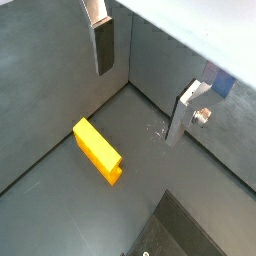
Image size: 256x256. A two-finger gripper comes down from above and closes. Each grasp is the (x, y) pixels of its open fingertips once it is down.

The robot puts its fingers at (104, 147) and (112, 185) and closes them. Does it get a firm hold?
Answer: No

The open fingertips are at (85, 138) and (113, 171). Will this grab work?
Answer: No

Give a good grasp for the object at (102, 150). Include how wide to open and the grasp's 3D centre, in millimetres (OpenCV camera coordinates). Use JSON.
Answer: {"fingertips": [[86, 168], [107, 139]], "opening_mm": 60, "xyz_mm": [-53, 35, 302]}

